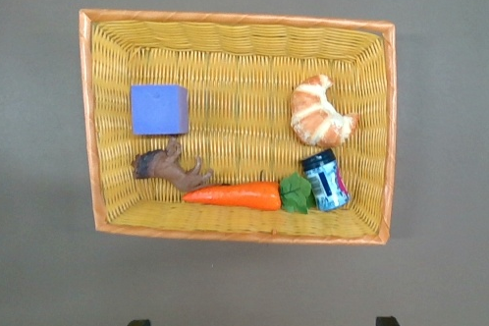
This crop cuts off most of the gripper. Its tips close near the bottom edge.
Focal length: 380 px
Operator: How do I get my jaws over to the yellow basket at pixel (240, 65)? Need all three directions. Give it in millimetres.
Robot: left by 57 mm / up by 183 mm / forward by 389 mm
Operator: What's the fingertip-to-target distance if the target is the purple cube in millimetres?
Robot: 386 mm
